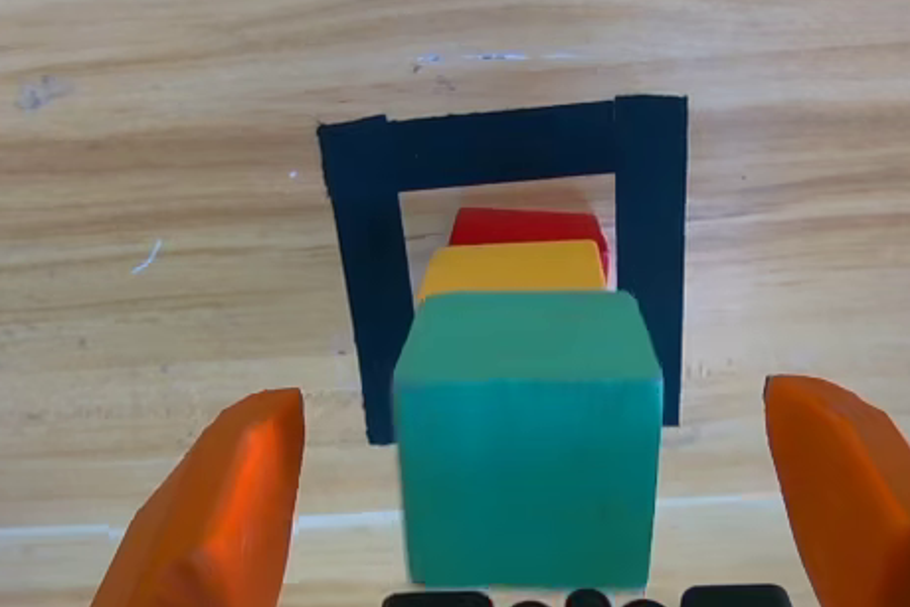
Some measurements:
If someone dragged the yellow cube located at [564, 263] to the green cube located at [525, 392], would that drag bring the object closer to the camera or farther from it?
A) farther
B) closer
B
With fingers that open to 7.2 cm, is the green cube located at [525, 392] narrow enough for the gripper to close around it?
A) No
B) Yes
B
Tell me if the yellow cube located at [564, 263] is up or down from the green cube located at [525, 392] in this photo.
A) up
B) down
A
